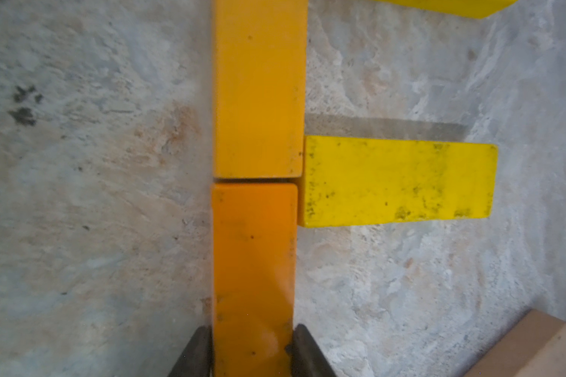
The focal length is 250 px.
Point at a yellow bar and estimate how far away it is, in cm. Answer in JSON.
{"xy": [398, 182], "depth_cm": 9.4}
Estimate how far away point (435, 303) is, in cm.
12.3
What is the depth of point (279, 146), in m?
0.079
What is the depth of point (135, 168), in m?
0.083
